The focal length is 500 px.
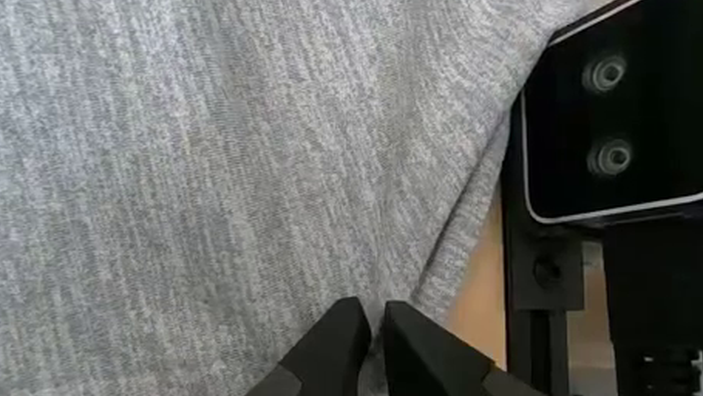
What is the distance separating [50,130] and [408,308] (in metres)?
0.08

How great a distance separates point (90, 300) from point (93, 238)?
0.01 meters

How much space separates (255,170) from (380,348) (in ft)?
0.16

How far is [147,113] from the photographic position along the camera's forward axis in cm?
10.9

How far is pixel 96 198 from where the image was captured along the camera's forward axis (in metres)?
0.10

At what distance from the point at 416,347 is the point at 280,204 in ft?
0.17

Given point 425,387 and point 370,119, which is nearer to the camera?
point 425,387

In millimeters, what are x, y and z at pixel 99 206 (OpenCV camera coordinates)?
(-53, 2, 102)

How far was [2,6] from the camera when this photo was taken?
102 millimetres

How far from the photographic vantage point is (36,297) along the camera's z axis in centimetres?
9.4

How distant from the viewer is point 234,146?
0.12 metres

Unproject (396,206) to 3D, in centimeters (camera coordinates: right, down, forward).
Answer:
(1.1, 0.2, 12.8)

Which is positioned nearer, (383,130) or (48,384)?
(48,384)

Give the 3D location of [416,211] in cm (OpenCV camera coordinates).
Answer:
(1.6, 0.3, 12.7)

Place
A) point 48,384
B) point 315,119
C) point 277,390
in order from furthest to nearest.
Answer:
point 315,119, point 48,384, point 277,390

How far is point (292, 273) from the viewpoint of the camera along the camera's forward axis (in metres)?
0.11

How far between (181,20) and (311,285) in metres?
0.07

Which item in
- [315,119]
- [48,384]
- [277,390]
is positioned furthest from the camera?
[315,119]

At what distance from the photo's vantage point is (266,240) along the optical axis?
0.11 m

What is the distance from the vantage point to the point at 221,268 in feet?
0.36

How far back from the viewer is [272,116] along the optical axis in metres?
0.12

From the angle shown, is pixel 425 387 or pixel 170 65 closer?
pixel 425 387

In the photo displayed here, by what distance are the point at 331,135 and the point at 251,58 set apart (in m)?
0.03
